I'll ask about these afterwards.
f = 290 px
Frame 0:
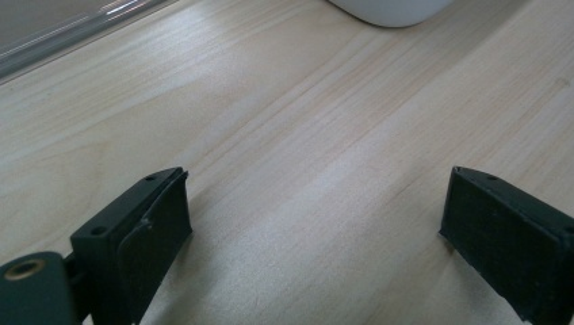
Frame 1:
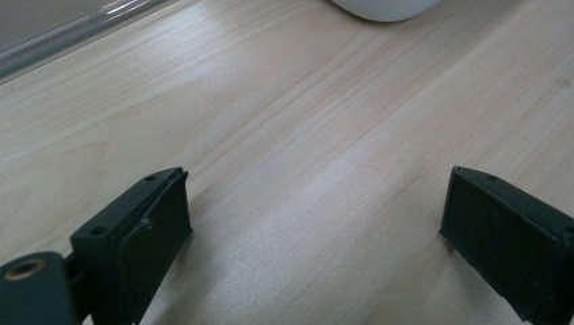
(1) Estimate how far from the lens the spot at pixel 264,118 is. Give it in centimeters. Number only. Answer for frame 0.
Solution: 12.1
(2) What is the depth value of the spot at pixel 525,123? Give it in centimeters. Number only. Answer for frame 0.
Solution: 12.1
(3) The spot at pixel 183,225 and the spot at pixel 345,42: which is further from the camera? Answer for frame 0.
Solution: spot at pixel 345,42
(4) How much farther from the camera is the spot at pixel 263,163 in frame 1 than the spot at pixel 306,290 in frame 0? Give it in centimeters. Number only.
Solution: 2.0
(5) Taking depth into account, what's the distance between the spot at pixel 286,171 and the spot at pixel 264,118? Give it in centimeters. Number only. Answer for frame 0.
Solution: 2.6
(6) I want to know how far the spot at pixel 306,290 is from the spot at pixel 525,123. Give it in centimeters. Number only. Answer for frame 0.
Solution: 11.3
